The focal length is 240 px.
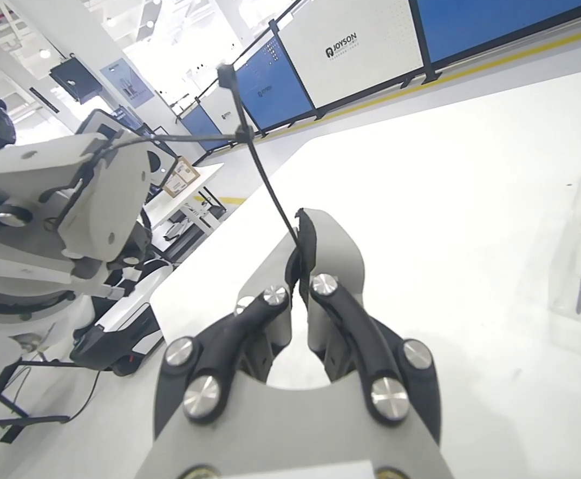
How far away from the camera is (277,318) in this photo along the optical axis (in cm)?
8.1

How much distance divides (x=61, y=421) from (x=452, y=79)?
12.055 feet

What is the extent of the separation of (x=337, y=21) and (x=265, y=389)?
280.5cm

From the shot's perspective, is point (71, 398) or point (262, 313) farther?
point (71, 398)

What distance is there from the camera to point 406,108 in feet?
6.024

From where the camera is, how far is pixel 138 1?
12.269ft

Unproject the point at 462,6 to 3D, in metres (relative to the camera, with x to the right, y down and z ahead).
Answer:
(1.168, -1.586, 1.432)

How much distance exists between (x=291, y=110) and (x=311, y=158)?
9.930 feet

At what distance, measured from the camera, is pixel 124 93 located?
3511 mm

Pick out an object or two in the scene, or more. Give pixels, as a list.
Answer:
- cable tie (244, 133)
- clear tray (565, 262)
- black zip tie (261, 173)

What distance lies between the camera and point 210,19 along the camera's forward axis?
4.018 meters

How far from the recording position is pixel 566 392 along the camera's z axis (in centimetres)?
12.3

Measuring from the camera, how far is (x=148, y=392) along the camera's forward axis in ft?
4.836

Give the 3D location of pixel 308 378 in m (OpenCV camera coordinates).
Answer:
(0.019, 0.127, 0.228)

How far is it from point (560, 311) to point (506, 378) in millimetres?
59

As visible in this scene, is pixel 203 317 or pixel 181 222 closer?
pixel 203 317

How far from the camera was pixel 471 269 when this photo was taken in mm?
195

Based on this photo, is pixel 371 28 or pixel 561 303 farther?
pixel 371 28
